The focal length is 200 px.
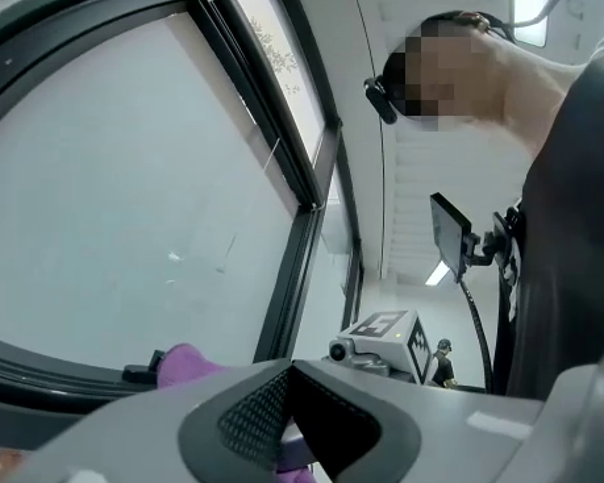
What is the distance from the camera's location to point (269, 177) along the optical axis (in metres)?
0.704

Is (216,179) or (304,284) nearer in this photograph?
(216,179)

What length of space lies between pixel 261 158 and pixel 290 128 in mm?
138

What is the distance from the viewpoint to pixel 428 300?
3479 mm

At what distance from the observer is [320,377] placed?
0.080 m

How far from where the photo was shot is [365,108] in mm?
1345

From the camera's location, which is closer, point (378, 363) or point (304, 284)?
point (378, 363)

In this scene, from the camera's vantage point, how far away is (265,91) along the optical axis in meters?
0.502

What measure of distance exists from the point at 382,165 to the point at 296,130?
4.571ft

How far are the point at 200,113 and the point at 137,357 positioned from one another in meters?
0.544

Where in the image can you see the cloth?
[186,365]

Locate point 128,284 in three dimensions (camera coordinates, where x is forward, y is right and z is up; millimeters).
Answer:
(270, -302, -68)

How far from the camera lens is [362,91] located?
124.1 centimetres

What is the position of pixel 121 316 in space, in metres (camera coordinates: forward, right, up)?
(0.250, -0.310, -0.121)

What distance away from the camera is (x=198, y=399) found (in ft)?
0.183

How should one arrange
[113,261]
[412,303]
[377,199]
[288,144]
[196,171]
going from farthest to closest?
1. [412,303]
2. [377,199]
3. [288,144]
4. [196,171]
5. [113,261]

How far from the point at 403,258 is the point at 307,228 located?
3.032m

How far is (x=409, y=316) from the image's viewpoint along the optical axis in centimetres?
18.0
